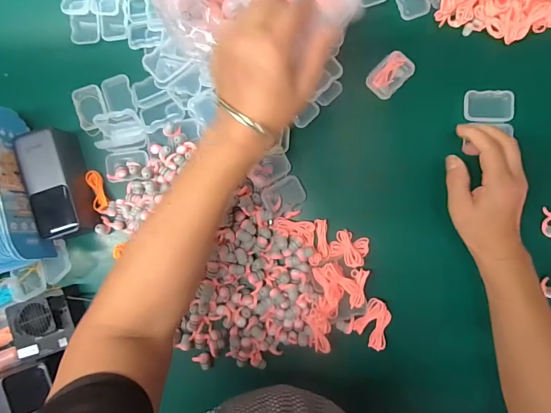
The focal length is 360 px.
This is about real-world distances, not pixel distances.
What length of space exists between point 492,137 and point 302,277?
0.811 ft

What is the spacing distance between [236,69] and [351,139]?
1.196ft

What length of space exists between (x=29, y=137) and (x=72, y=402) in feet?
1.096

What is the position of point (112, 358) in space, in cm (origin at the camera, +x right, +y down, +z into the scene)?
(-12.6, 11.8, 27.7)

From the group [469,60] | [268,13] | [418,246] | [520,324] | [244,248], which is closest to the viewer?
[268,13]

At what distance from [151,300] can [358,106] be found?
0.442 metres

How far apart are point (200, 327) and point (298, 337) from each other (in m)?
0.121

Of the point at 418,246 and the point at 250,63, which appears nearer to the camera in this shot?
the point at 250,63

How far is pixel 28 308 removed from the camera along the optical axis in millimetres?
426

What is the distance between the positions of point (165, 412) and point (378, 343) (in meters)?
0.310

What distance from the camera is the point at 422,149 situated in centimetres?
56.1

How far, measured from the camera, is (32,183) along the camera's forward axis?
1.390ft

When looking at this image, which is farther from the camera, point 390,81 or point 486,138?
point 390,81

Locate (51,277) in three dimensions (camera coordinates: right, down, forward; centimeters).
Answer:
(-28.0, 8.9, 44.6)

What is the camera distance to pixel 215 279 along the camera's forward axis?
0.424 m

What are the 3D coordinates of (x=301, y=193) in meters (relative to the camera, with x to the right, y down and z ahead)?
(0.033, -0.017, 0.448)

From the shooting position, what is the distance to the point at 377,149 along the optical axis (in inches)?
23.22

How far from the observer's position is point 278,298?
1.363 feet

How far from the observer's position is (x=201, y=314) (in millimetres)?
432

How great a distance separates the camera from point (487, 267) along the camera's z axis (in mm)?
354

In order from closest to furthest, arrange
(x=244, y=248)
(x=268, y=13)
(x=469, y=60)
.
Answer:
1. (x=268, y=13)
2. (x=244, y=248)
3. (x=469, y=60)

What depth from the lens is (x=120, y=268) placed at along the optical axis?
0.288 metres

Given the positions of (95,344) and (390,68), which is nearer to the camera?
(95,344)
